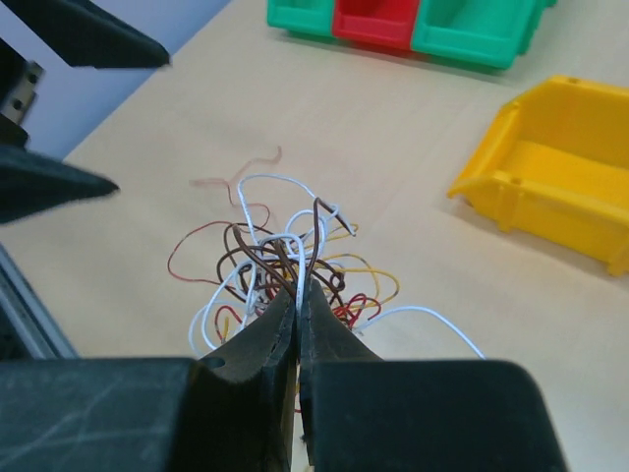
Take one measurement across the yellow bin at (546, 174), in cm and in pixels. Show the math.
True size ≈ 12.9 cm
Opposite edges: (536, 234), (597, 84)
Size in pixels = √((597 - 536)² + (234 - 84)²) = 162 px
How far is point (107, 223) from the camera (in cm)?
51.3
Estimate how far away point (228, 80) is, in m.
0.588
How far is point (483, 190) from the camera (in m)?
0.323
